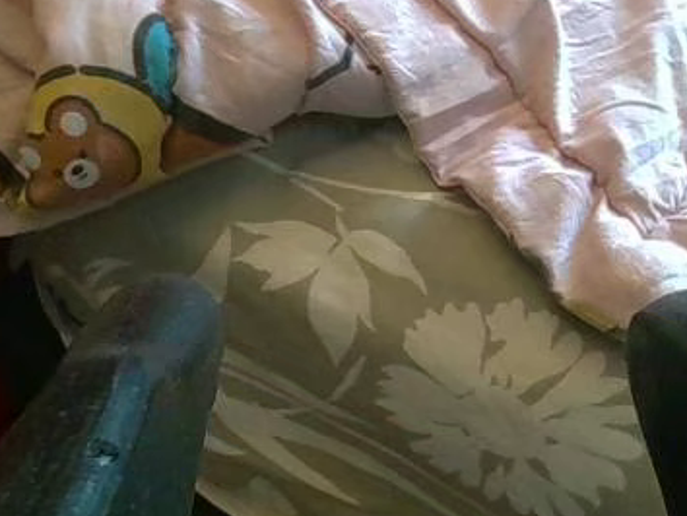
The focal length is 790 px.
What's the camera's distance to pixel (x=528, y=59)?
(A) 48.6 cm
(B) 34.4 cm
(B)
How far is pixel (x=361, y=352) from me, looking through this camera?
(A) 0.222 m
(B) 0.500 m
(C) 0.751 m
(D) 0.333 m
(D)
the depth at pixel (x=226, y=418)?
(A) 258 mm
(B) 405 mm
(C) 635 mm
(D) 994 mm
(B)
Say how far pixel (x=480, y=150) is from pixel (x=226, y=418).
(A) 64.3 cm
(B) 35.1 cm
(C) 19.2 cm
(C)
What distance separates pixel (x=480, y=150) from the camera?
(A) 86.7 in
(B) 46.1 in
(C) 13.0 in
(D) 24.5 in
(C)
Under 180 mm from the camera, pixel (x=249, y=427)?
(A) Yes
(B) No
(B)
